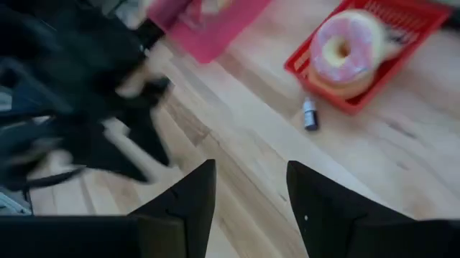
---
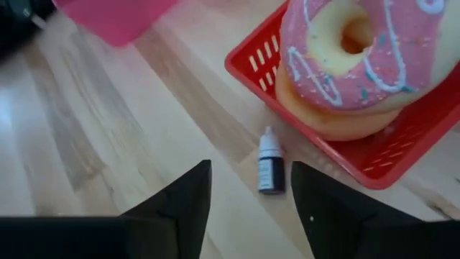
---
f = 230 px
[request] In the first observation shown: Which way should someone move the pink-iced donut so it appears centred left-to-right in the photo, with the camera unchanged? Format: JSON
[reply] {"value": "left"}
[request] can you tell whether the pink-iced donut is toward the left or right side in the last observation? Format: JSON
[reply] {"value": "right"}
